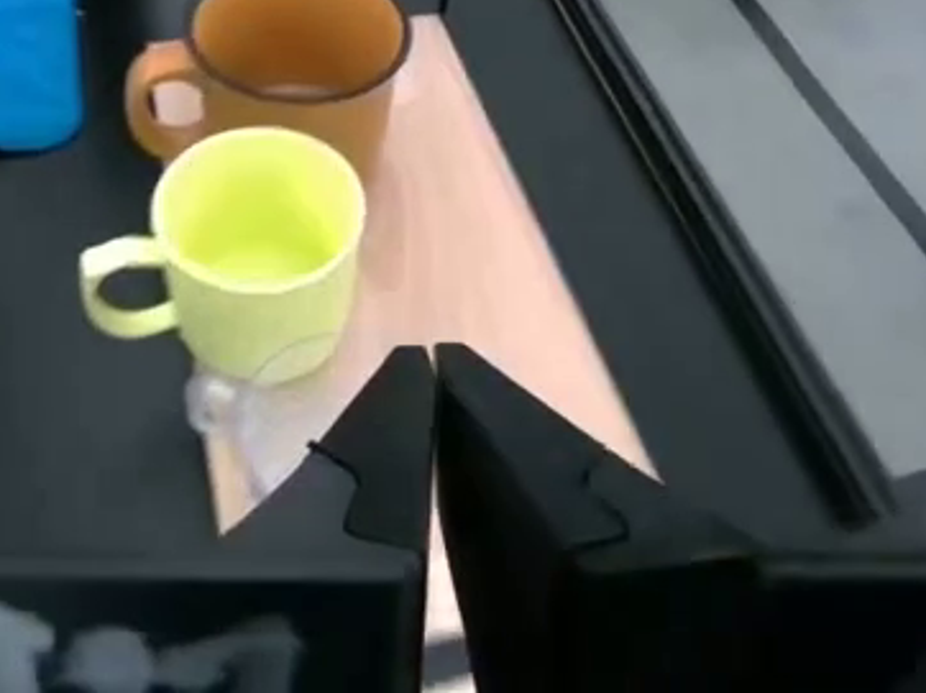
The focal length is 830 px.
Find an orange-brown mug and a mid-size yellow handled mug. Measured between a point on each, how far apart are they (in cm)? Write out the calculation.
Orange-brown mug: at (295, 49), depth ≈ 45.0 cm
Mid-size yellow handled mug: at (259, 195), depth ≈ 36.8 cm
Offset across the image ≈ 8.4 cm
Depth offset = 45.0 − 36.8 = 8.2 cm
Straight-line distance = √(offset across the image² + depth offset²) = √(8.4² + 8.2²) = 11.7 cm
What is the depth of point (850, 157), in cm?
186.4
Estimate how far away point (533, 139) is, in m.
0.564
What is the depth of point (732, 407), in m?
0.456
